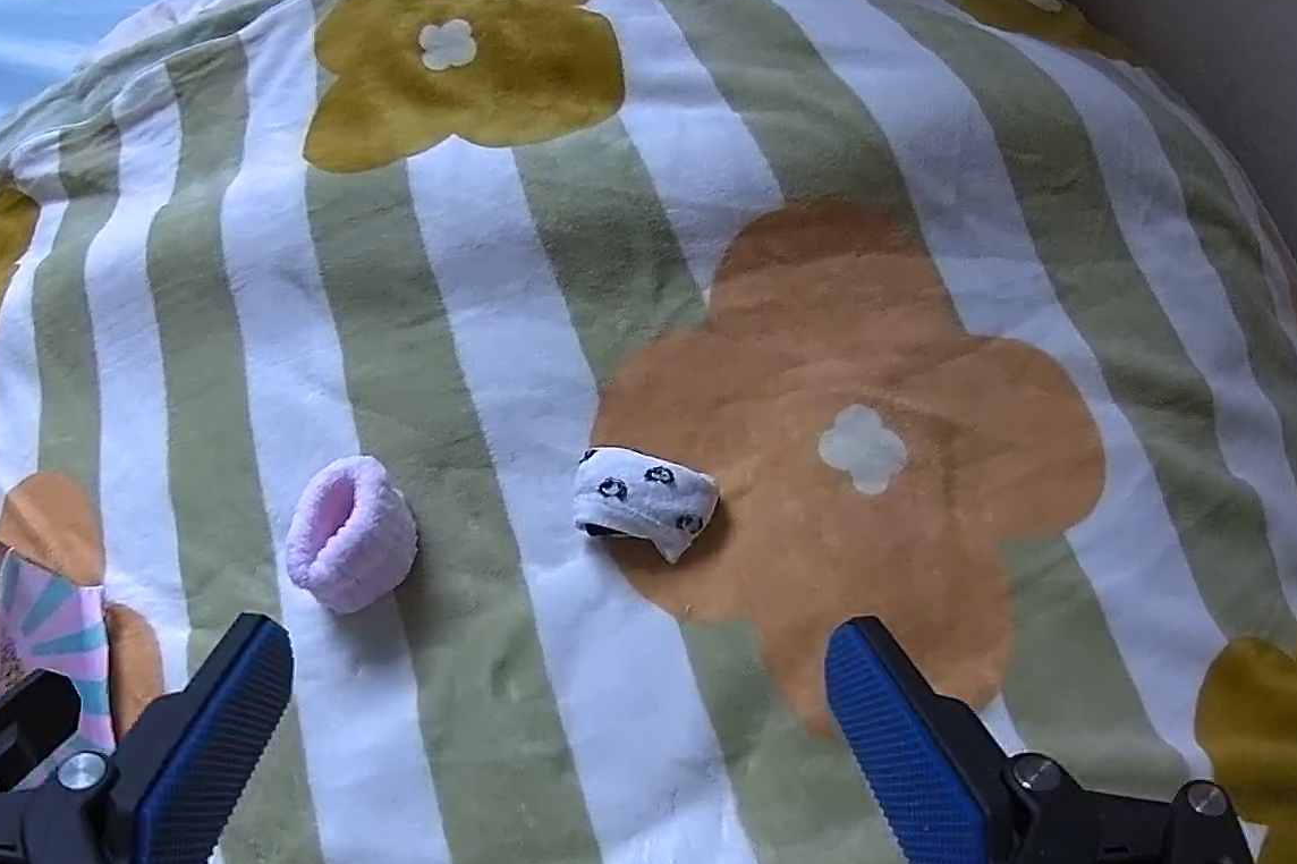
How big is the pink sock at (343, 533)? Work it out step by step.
Physical size ≈ 6.8 cm
Edge pixels: (308, 483), (386, 593)
Apparent size = √((386 − 308)² + (593 − 483)²) = 135 px
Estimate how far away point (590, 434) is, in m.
0.37
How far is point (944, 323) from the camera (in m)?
0.34
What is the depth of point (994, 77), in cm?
31.9
